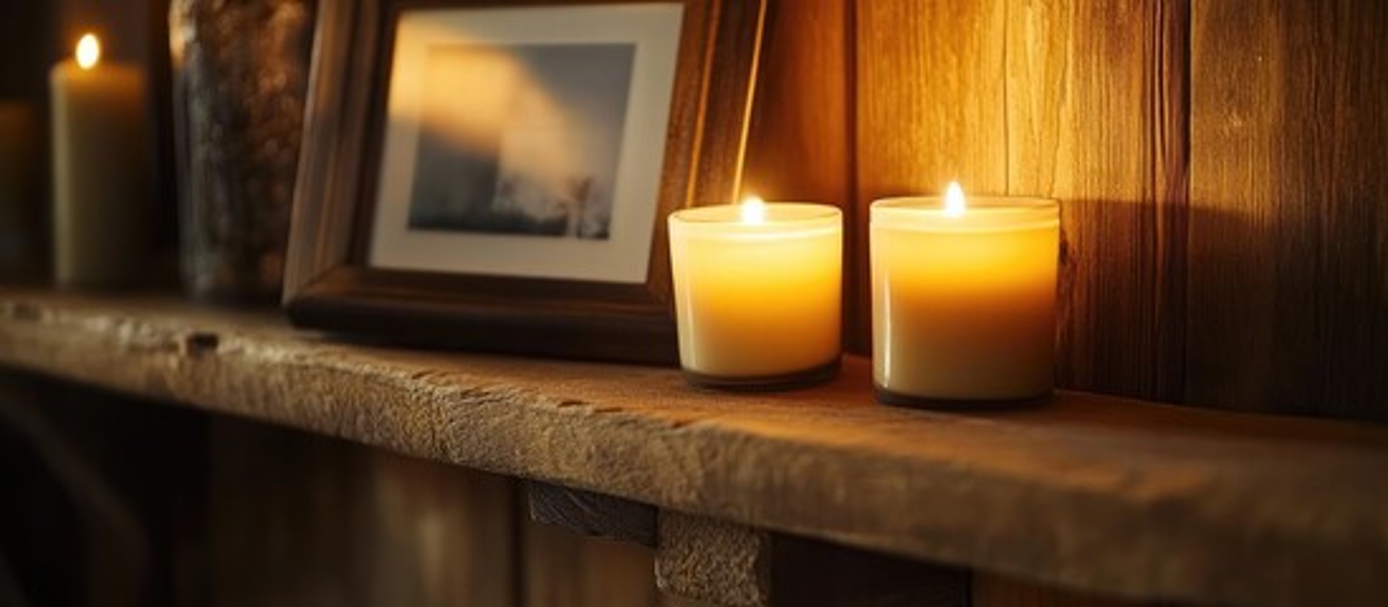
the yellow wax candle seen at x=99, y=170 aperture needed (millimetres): 60
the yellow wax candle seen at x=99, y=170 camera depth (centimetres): 176.6
